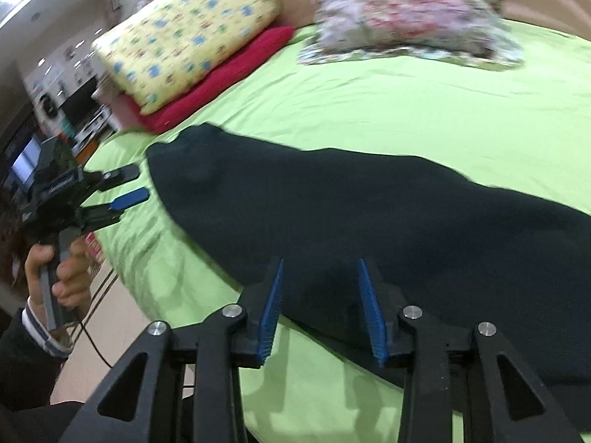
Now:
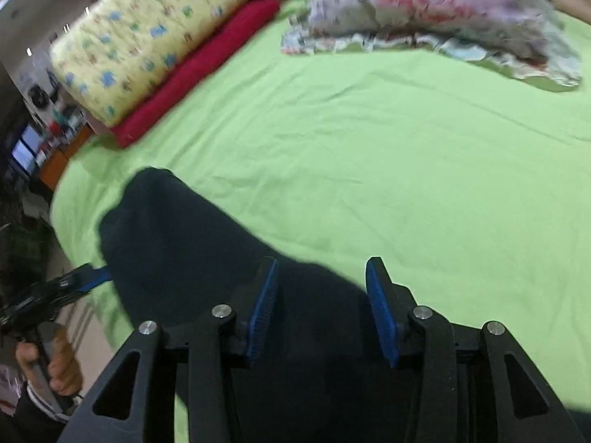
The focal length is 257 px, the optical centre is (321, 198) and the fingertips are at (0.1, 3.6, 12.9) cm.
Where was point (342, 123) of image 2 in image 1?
[350, 96]
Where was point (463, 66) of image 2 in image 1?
[432, 62]
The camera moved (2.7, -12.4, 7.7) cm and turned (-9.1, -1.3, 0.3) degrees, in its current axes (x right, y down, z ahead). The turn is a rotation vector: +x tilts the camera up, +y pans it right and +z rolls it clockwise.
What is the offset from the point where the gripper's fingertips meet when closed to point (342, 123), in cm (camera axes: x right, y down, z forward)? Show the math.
Same point in image 1: (350, 96)
Lens distortion: too large to triangulate
Estimated depth ~ 23.6 cm
Right of the camera ~ 1.9 cm
Down from the camera ~ -7.1 cm
From the fingertips = (right, down, depth) - fingertips = (1.9, -7.1, 23.6) - (0.1, 3.6, 12.9) = (1.8, -10.7, 10.7) cm
Between the fingers? no
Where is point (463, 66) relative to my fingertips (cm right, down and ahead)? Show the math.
Same point in image 1: (432, 62)
Lens distortion: too large to triangulate
Estimated depth ~ 22.1 cm
Right of the camera ~ 15.5 cm
Down from the camera ~ -14.4 cm
From the fingertips = (right, down, depth) - fingertips = (15.5, -14.4, 22.1) - (0.1, 3.6, 12.9) = (15.4, -18.0, 9.2) cm
Between the fingers? no
